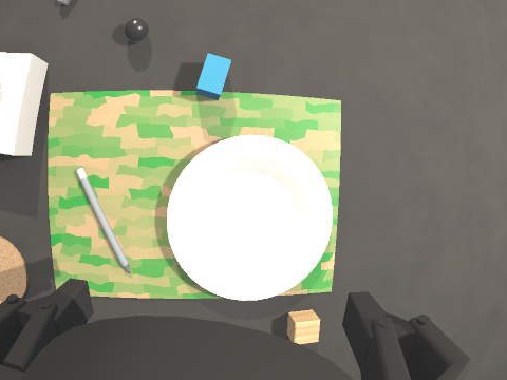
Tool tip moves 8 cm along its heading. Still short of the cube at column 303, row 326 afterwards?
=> Yes
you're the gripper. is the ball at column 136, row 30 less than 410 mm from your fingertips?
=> Yes
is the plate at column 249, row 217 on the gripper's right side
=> Yes
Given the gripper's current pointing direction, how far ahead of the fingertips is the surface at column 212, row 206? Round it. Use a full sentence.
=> The remaining forward travel before the fingers are even with the surface at column 212, row 206 is 22 cm.
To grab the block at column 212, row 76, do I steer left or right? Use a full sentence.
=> Relative to the gripper, the block at column 212, row 76 is on the left.
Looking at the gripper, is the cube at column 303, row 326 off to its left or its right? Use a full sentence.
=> The side of the gripper that the cube at column 303, row 326 is on is the right.
